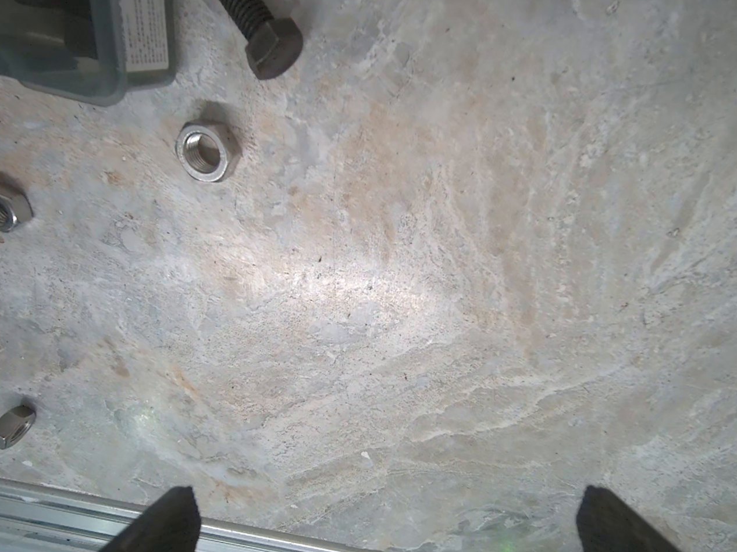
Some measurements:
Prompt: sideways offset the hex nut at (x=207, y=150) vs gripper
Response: 8.2cm to the left

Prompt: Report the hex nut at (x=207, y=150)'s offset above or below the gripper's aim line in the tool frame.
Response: 5.8cm up

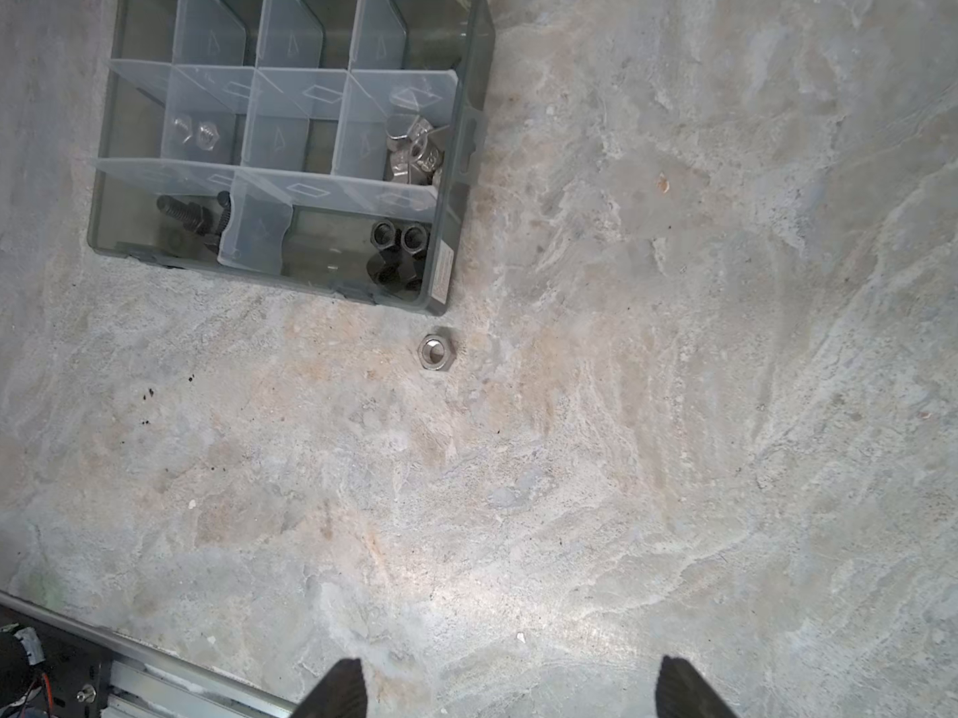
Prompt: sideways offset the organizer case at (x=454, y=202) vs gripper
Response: 3.3cm to the left

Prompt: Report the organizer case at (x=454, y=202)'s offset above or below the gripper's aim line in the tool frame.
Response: 7.6cm up

